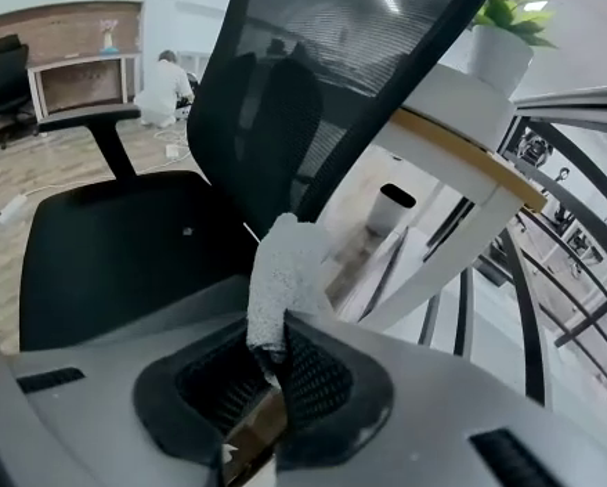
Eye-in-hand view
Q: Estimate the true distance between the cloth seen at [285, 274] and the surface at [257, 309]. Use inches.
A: 0.9 in
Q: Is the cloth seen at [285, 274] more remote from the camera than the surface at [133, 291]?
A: No
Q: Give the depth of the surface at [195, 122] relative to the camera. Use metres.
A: 0.396 m
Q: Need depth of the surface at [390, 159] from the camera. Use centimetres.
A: 245.8 cm
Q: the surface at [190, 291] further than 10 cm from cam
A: Yes
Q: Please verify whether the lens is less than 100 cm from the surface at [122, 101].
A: No
